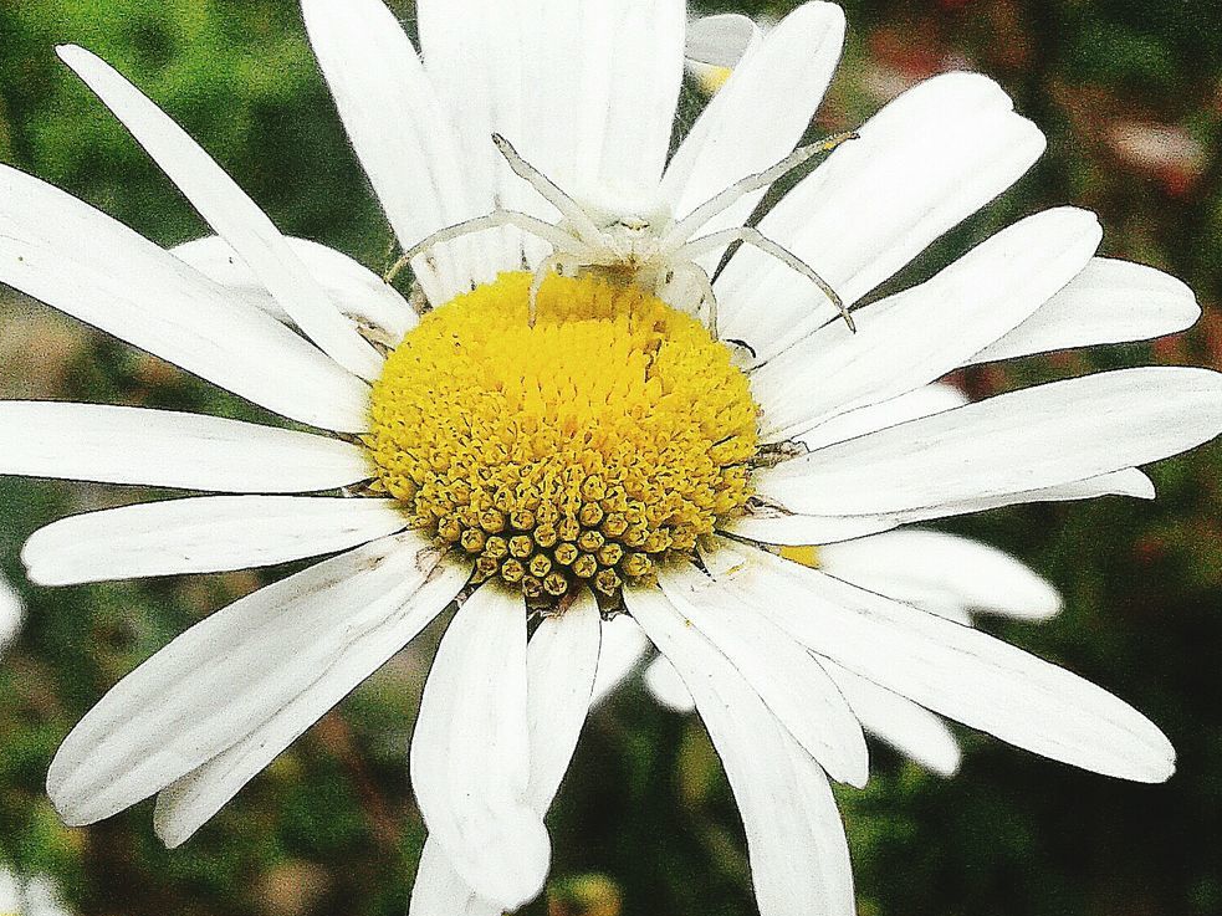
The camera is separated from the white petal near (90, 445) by 84 mm.
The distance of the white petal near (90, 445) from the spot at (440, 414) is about 15 mm.
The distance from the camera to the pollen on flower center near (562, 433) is 90 mm.
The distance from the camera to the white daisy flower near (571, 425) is 90 mm.
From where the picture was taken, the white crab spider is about 91 mm away.
